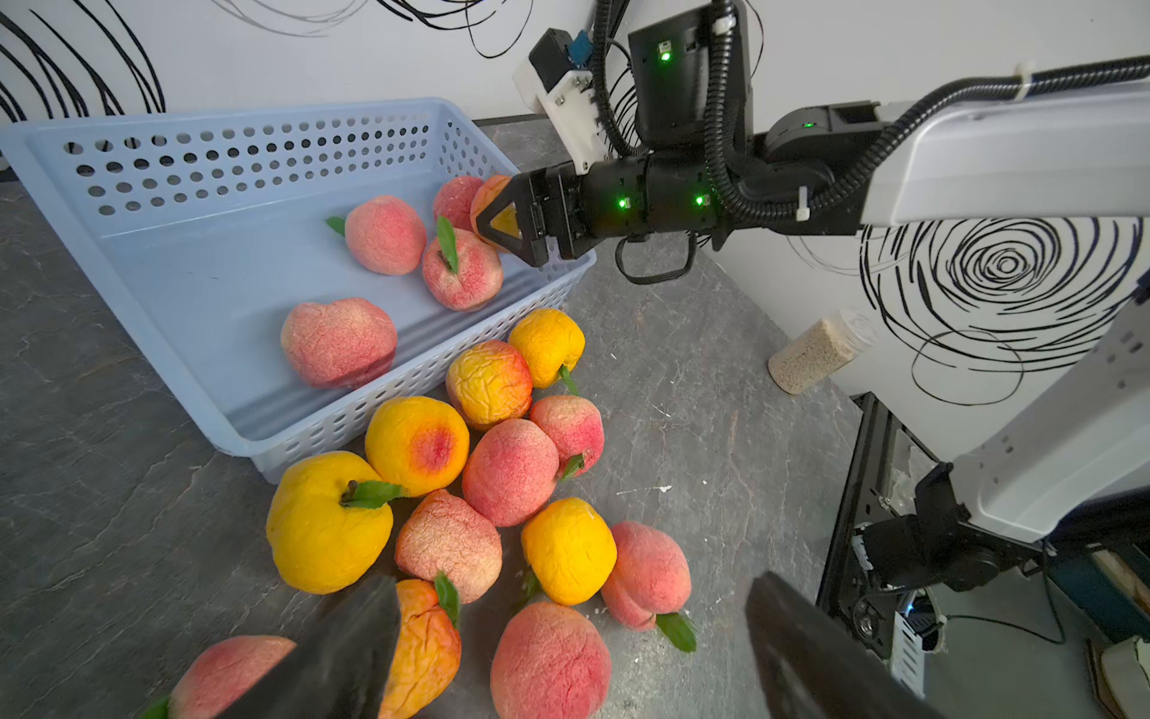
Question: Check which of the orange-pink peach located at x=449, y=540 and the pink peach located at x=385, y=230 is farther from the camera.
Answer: The pink peach.

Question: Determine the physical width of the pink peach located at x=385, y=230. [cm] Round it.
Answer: About 7 cm, judging by the image.

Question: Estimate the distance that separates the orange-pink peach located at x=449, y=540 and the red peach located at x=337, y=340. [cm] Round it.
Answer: ~15 cm

